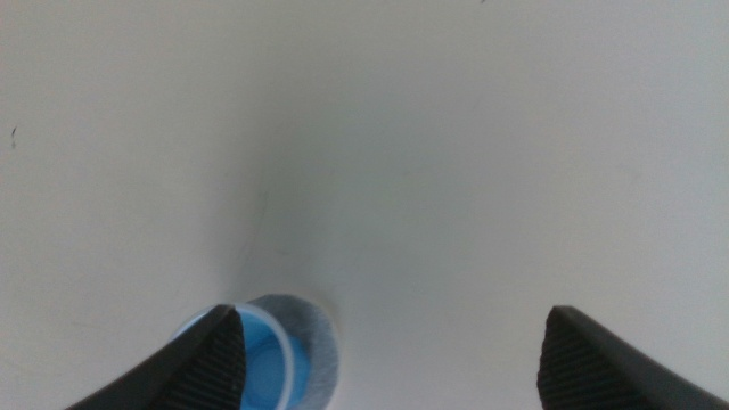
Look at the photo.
How far to the side of the end effector does the cup near (264, 350) lie?
Answer: 2.8 in left, more or less.
What is the depth gap between the gripper fingertips and the cup near (264, 350), along the approach direction only?
Answer: Approx. 6.8 in.
vertical distance from gripper axis to the cup near (264, 350) (tool frame)?
Answer: That's 5.1 in down, gripper frame.
